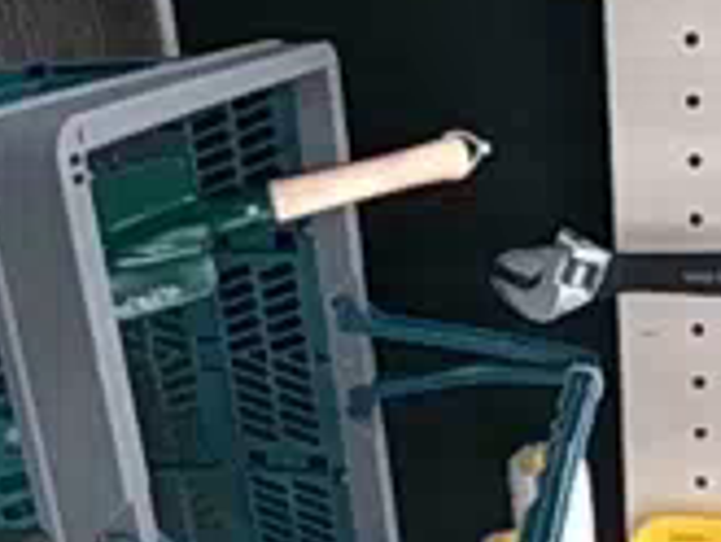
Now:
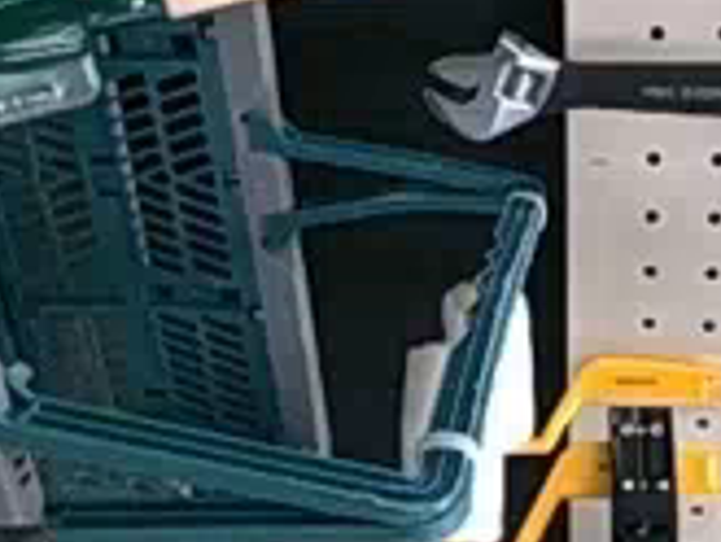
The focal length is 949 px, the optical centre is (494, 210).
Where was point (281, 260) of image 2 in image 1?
[365, 428]
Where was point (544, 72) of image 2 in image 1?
[597, 262]
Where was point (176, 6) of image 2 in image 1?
[283, 212]
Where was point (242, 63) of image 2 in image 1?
[334, 255]
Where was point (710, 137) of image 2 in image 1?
out of view
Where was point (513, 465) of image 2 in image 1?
out of view
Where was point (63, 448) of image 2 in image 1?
out of view
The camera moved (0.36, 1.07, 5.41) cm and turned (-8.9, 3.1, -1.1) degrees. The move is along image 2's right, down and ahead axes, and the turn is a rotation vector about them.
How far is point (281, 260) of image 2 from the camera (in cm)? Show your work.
Match in image 1: (365, 428)
Lens distortion: small
Corrected for the turn = (365, 428) rotated by (8.9, -3.1, 1.1) degrees = (313, 275)
Disparity in x = 313 - 281 = 32 px
Pixels from centre = 313 - 494 = -181 px
Depth = (focal length * move right - pixels from centre * move ahead) / disparity = (949 * 0.36 - (-181) * 5.41) / 32 = (341.64 - (-979.21)) / 32 = 1320.85 / 32 = 41.3 cm
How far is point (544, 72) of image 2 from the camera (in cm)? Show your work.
Match in image 1: (597, 262)
Lens distortion: small
Corrected for the turn = (597, 262) rotated by (8.9, -3.1, 1.1) degrees = (546, 116)
Disparity in y = 116 - 72 = 44 px
Pixels from centre = 116 - 210 = -94 px
Depth = (focal length * move down - pixels from centre * move ahead) / disparity = (949 * 1.07 - (-94) * 5.41) / 44 = (1015.43 - (-508.54)) / 44 = 1523.97 / 44 = 34.6 cm
